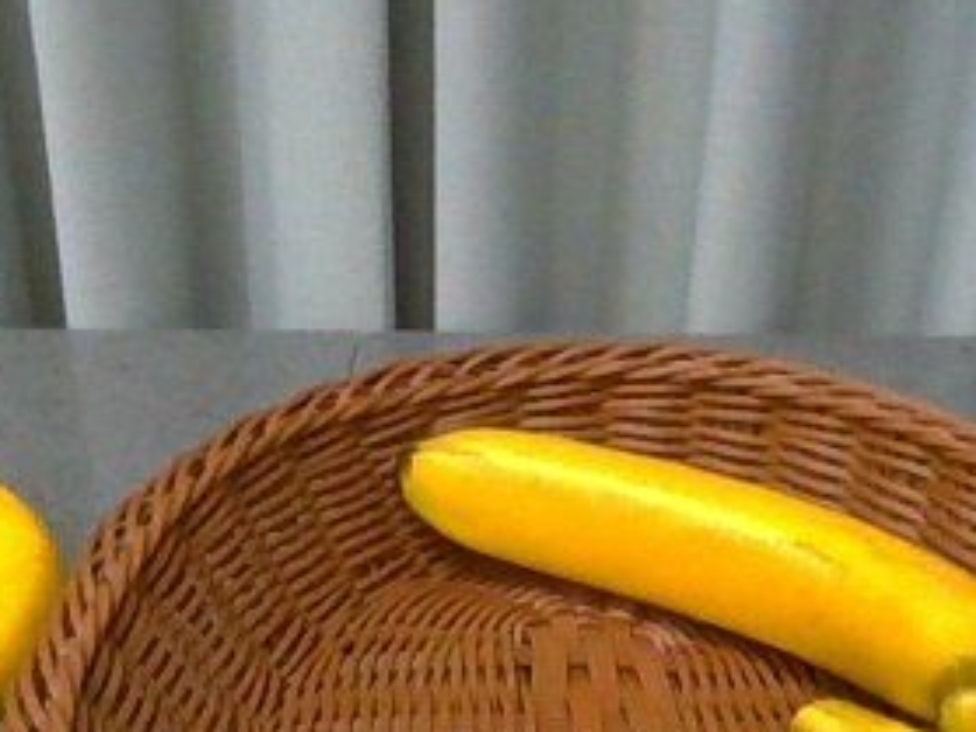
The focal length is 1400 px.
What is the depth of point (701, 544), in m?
0.372
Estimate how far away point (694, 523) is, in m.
0.374
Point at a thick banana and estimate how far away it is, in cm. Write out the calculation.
Location: (806, 579)
Opposite edges: (703, 619), (757, 486)
Size in pixels = √((757 − 703)² + (619 − 486)²) = 144 px
True size ≈ 3.9 cm
Distance = focal length × true size ÷ size in pixels = 1400 × 3.9 ÷ 144 = 37.9 cm
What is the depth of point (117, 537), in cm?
33.7
